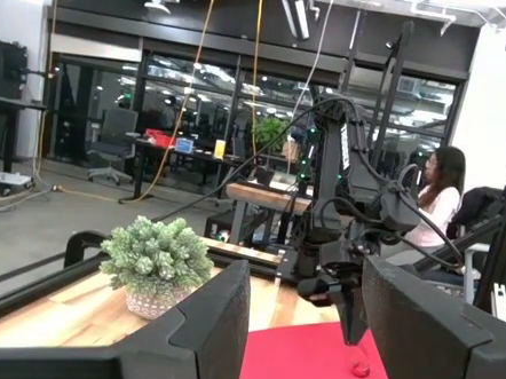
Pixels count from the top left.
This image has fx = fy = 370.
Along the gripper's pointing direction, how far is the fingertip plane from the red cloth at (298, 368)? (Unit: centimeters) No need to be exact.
about 29 centimeters
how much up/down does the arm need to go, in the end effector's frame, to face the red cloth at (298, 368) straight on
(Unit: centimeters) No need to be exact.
down by 30 centimeters
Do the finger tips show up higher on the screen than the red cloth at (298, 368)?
yes
